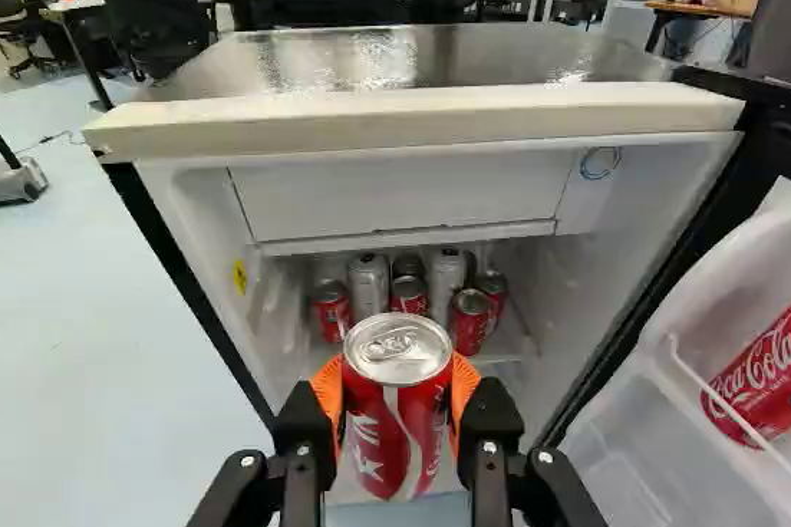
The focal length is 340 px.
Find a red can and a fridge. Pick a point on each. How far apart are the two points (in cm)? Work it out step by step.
Red can: at (398, 441), depth ≈ 18.3 cm
Fridge: at (419, 115), depth ≈ 21.2 cm
Difference in the image plane ≈ 19.1 cm
Depth difference = 21.2 − 18.3 = 2.9 cm
Straight-line distance = √(difference in the image plane² + depth difference²) = √(19.1² + 2.9²) = 19.3 cm
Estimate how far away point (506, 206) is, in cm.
36.0
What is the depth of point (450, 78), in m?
0.260
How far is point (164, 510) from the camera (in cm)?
76.5
